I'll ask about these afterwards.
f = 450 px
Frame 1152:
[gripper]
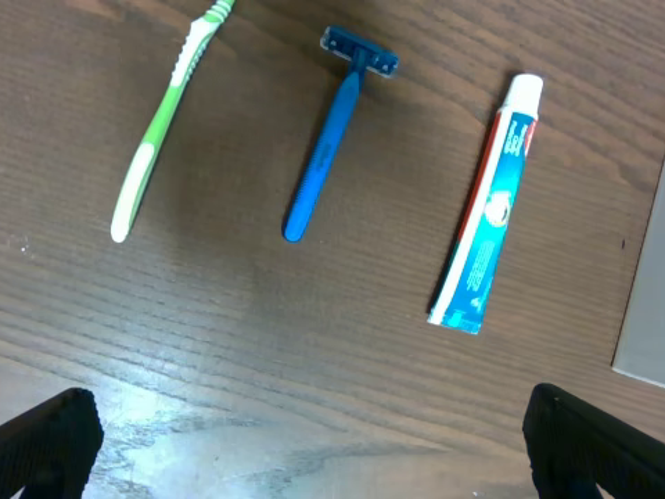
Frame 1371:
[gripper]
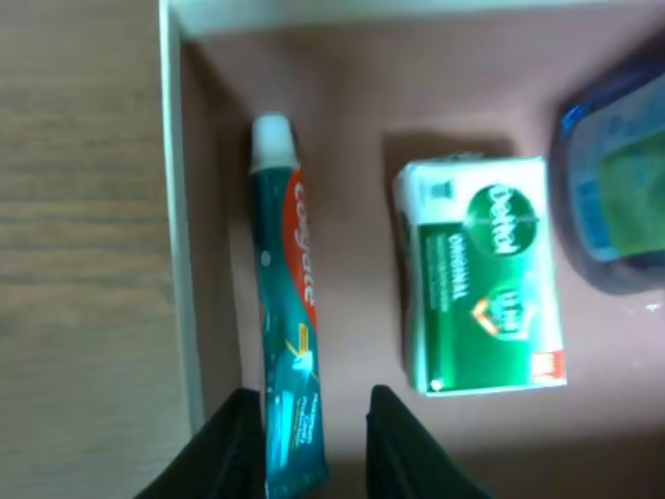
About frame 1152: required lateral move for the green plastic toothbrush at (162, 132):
Left
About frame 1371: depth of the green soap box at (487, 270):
16.0 cm
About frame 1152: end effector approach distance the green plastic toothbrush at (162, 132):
15.1 cm
